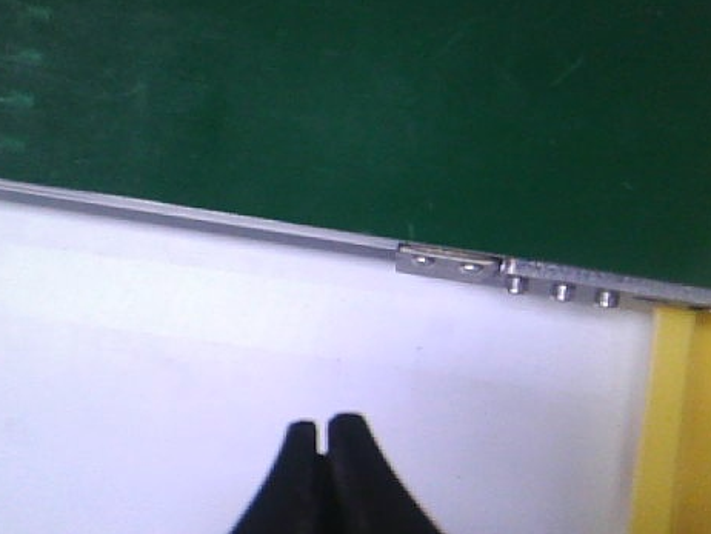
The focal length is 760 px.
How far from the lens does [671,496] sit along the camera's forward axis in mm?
274

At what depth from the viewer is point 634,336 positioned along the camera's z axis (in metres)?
0.304

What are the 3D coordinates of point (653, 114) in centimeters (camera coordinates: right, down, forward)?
(9.2, -4.7, 24.1)

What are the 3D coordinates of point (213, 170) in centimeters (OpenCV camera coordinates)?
(-4.6, -3.1, 24.4)

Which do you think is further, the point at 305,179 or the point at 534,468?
the point at 534,468

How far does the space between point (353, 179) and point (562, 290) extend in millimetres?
76

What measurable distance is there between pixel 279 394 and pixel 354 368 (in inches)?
1.28

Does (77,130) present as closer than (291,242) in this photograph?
Yes

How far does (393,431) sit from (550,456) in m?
0.061

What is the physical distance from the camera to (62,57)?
24.7 cm

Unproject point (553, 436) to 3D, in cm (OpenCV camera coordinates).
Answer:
(7.7, 6.6, 30.1)

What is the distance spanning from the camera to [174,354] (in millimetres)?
309

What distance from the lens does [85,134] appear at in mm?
245

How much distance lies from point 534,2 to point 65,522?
262 mm

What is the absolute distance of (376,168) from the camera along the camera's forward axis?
0.795ft

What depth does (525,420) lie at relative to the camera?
302mm

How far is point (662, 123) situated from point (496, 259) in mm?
65

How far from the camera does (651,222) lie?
0.239m

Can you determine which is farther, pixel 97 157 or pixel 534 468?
pixel 534 468

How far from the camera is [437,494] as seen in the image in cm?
30.1

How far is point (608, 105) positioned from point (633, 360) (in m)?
0.110
